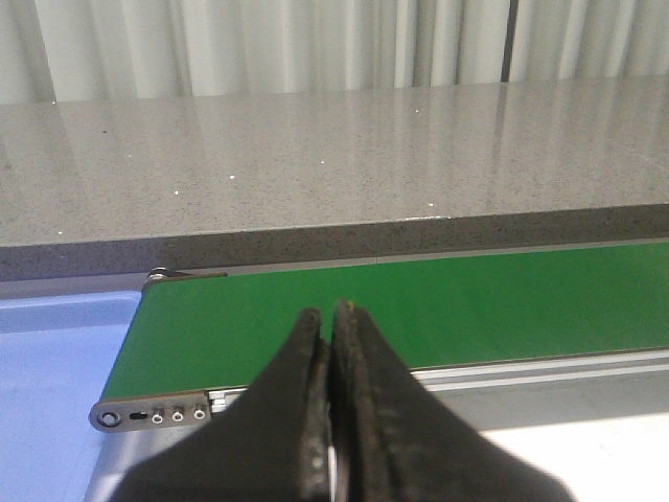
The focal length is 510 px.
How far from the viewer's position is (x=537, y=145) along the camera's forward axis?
29.12 inches

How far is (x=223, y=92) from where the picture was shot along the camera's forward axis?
110.1 cm

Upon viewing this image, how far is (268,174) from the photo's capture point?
0.675m

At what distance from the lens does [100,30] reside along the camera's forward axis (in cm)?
104.0

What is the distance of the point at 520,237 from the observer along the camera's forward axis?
0.559 m

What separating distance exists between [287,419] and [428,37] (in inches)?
45.52

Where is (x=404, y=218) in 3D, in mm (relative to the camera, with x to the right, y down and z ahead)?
(73, -10, 543)

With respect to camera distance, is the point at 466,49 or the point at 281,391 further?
the point at 466,49

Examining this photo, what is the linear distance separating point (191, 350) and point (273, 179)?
29.9 centimetres

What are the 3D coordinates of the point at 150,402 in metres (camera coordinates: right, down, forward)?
(-0.129, 0.121, 0.359)

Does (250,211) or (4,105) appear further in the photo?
(4,105)

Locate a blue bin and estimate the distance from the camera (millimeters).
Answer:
(52, 357), 503 millimeters

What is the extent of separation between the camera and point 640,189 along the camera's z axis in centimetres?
58.7

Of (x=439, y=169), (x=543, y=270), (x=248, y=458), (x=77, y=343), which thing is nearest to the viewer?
(x=248, y=458)

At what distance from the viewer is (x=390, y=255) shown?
0.555 meters

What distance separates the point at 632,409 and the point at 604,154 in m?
0.388

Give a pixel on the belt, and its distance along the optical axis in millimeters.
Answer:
(470, 303), 443 millimeters

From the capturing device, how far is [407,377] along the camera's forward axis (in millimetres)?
86

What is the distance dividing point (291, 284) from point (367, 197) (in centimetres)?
16.5
